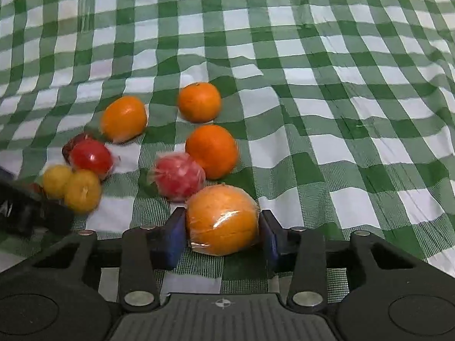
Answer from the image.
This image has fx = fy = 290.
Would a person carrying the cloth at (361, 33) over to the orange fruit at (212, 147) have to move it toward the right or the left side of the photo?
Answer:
left
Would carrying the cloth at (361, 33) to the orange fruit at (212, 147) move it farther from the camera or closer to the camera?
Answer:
closer
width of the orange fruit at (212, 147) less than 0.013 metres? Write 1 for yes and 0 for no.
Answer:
0
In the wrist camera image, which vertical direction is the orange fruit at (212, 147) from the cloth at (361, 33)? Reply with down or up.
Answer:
down
